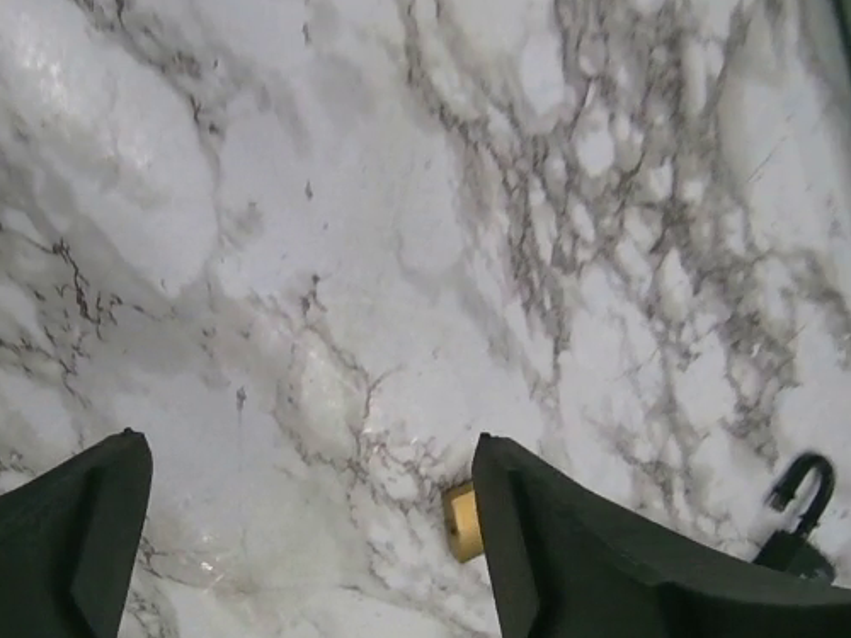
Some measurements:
| gripper advance to level with the black padlock near (x=787, y=553) | 97 mm |
| the black padlock near (x=787, y=553) lateral offset from jaws | 291 mm right |
